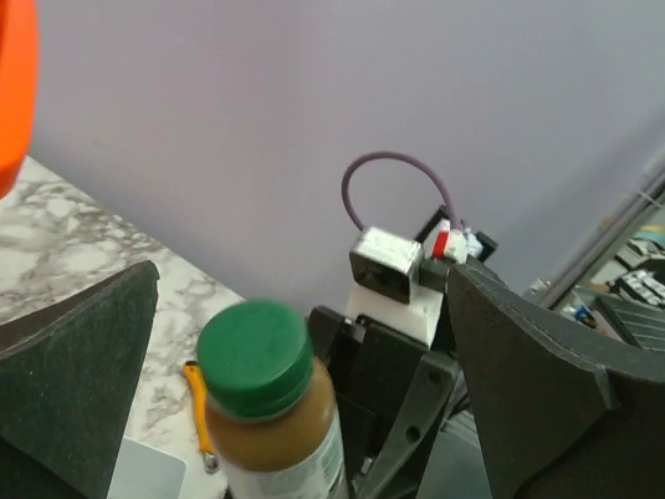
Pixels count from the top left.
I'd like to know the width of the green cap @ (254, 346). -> 3.8 cm.
